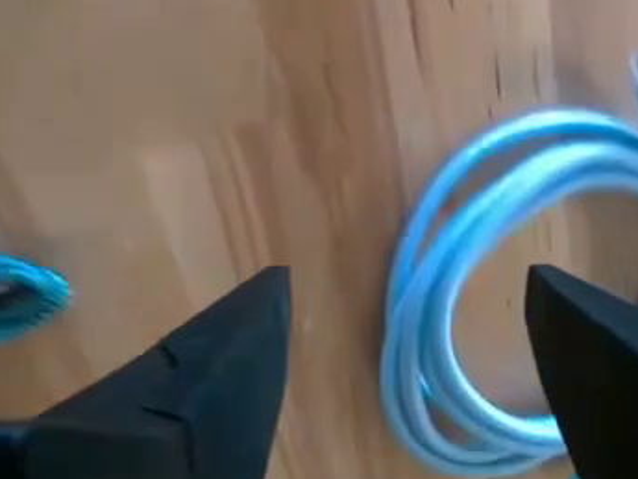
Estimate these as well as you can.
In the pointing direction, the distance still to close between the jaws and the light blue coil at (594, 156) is 8.9 centimeters.
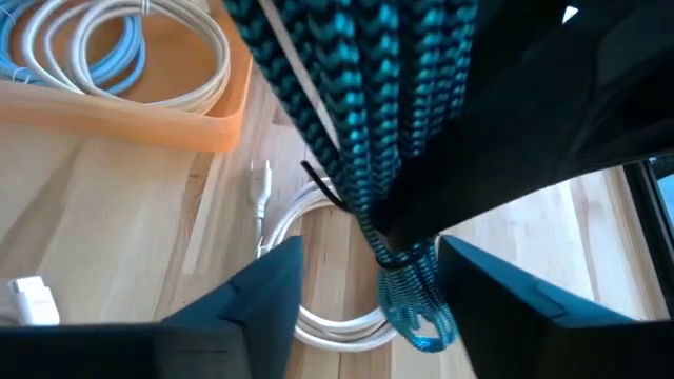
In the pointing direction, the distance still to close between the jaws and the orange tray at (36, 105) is 16.8 centimeters.
